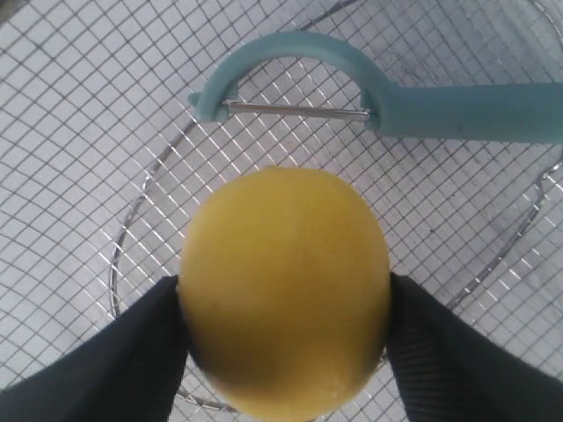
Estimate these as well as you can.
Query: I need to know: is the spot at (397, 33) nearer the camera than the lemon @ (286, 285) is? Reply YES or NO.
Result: NO
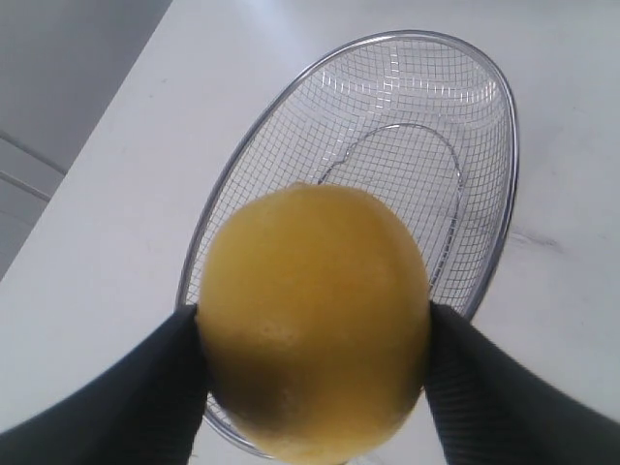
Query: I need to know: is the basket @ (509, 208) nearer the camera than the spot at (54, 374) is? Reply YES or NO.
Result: YES
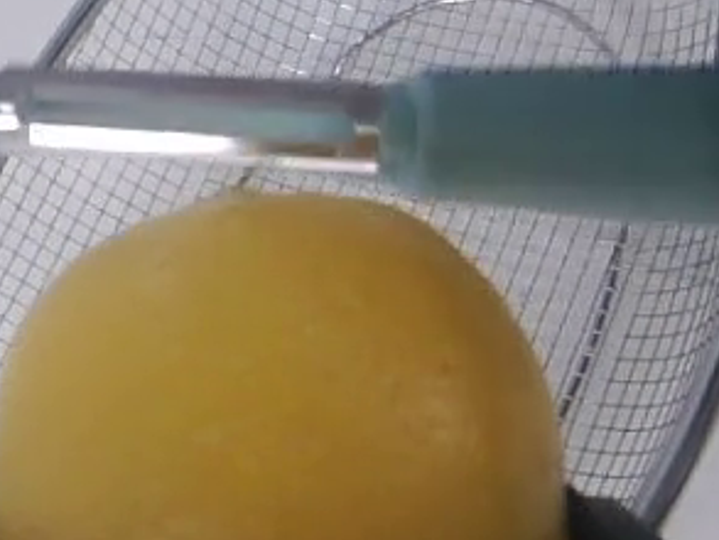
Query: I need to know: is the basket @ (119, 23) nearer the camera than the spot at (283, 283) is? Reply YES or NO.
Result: NO
